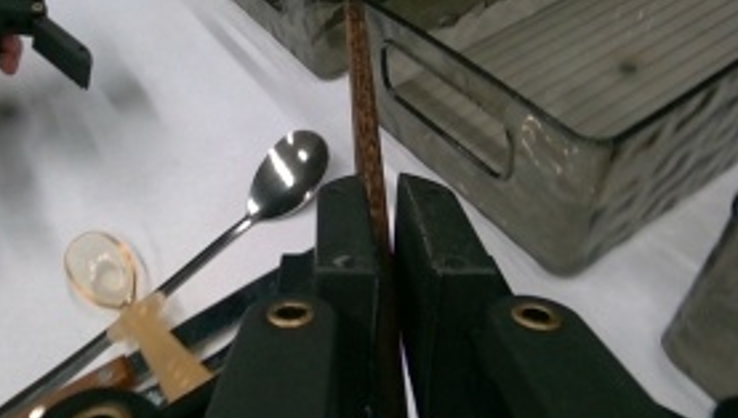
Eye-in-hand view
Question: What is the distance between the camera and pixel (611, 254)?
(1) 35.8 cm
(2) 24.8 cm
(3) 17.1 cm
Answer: (2) 24.8 cm

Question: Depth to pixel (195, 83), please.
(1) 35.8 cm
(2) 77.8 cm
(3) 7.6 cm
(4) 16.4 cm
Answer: (1) 35.8 cm

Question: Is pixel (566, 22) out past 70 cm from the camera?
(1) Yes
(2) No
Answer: (2) No

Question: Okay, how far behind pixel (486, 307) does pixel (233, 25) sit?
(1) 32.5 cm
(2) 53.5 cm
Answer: (1) 32.5 cm

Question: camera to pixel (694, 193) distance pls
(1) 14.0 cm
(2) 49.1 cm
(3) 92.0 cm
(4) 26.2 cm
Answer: (4) 26.2 cm

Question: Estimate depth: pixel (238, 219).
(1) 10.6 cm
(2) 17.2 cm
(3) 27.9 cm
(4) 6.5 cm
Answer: (3) 27.9 cm

